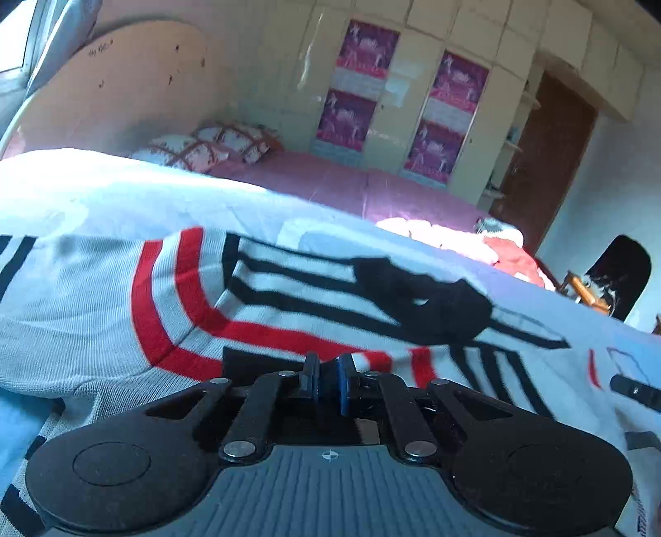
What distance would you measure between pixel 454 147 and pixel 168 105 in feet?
6.83

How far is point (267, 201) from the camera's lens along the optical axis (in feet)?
1.11

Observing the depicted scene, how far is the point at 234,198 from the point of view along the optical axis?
1.059ft

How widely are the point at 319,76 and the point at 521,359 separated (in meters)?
2.41

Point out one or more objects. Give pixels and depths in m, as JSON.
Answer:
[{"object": "bed sheet", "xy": [124, 193], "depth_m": 0.273}, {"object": "small knitted sweater", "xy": [103, 298], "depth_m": 0.157}]

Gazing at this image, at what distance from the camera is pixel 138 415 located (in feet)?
0.21

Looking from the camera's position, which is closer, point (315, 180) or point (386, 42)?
point (315, 180)

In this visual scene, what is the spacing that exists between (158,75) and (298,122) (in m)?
1.40

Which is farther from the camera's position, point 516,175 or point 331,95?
point 516,175

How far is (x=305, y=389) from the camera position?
0.10 metres

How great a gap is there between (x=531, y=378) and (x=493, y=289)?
0.13m

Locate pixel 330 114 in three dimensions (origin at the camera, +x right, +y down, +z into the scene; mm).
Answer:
(0, -1333, 2132)

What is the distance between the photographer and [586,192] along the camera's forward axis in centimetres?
233.6

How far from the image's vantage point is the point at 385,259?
291mm

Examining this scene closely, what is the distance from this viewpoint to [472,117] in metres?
2.01

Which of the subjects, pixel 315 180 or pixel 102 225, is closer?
pixel 102 225

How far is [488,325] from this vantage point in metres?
0.26

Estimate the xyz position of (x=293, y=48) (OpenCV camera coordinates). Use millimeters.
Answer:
(-275, -1807, 1818)
